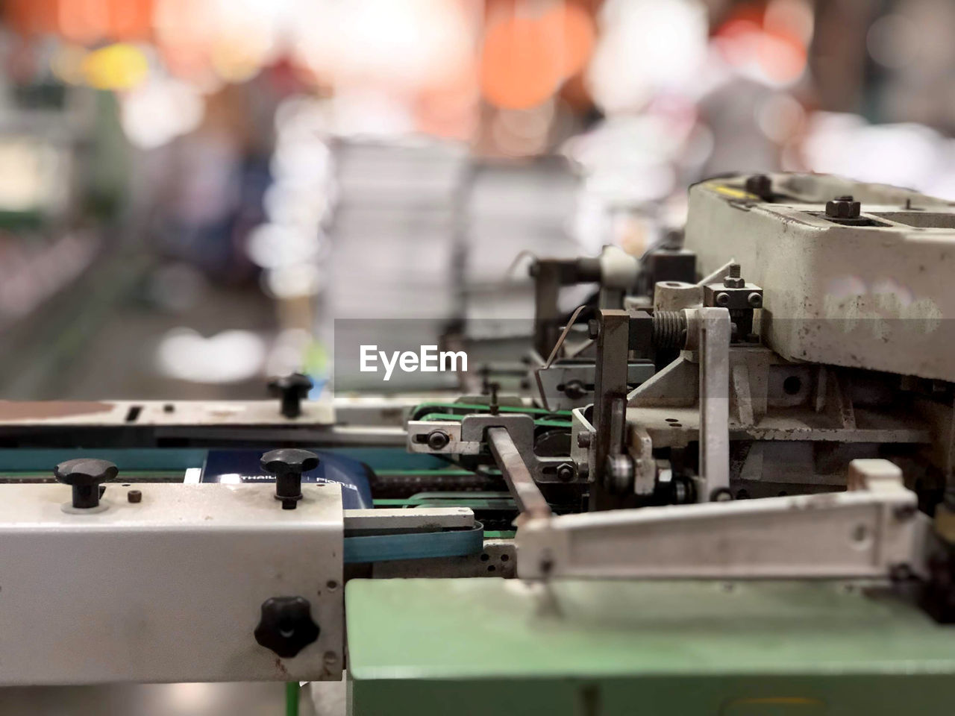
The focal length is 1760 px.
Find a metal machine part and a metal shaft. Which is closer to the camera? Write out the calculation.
Metal machine part: pixel (741, 538), depth ≈ 117.9 cm
Metal shaft: pixel (517, 473), depth ≈ 131.6 cm
Depths: 117.9 < 131.6
Closer: metal machine part
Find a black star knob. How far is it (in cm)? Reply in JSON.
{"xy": [286, 626], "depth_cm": 124.3}
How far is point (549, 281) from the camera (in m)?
1.678
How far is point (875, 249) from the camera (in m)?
1.284
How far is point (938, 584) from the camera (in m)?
1.185
